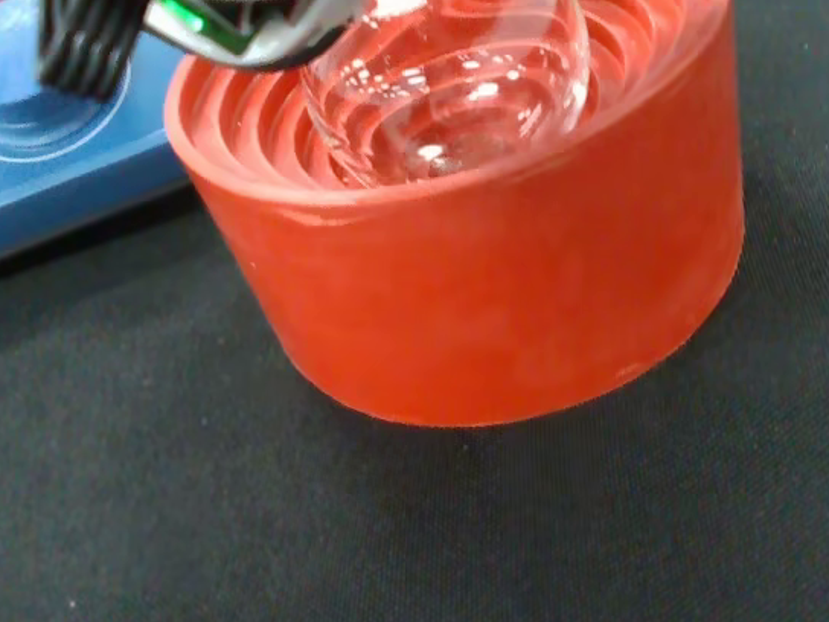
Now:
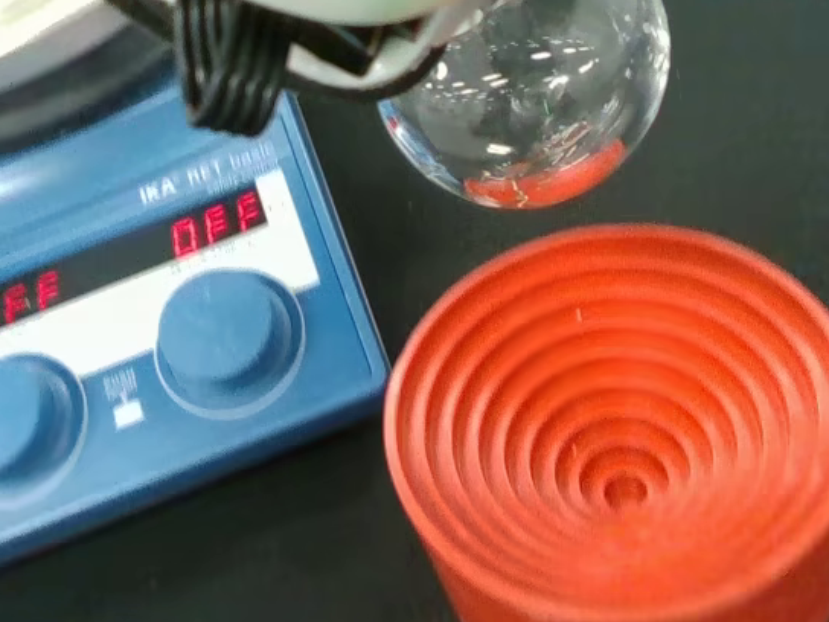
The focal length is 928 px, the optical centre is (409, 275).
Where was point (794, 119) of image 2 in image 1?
out of view
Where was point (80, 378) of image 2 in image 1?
out of view
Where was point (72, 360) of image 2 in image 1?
out of view
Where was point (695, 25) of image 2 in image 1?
out of view
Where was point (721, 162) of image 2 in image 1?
out of view
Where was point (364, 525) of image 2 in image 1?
[195, 280]
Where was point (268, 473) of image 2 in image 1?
[98, 247]
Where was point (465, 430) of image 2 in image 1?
[278, 110]
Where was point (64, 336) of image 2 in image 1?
out of view
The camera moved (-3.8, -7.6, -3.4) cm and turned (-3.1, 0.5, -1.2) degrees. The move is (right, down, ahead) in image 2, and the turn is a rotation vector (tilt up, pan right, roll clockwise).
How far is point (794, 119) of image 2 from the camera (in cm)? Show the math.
In image 1: out of view, so can't triangulate
Estimated depth ≈ 30.6 cm
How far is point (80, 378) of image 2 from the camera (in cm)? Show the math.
In image 1: out of view, so can't triangulate
Estimated depth ≈ 25.2 cm
